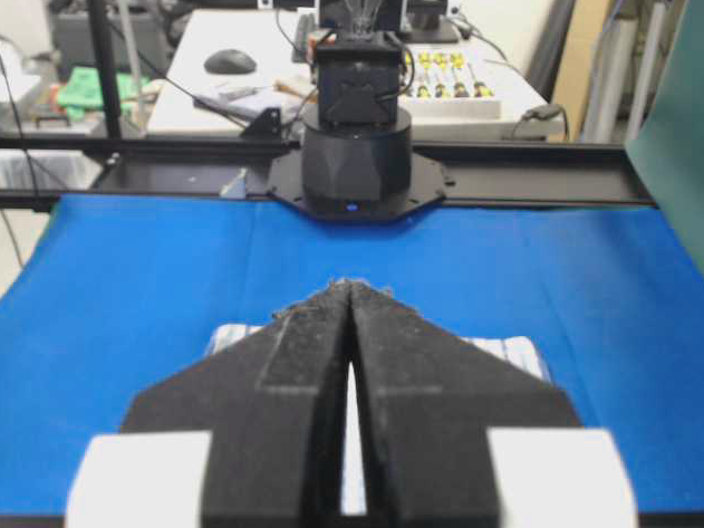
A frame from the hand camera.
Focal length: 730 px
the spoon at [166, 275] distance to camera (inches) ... not in view
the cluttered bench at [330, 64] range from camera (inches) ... 29.9
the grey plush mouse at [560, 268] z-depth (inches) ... can't see any grey plush mouse
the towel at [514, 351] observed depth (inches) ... 24.2
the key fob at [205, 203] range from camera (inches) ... not in frame
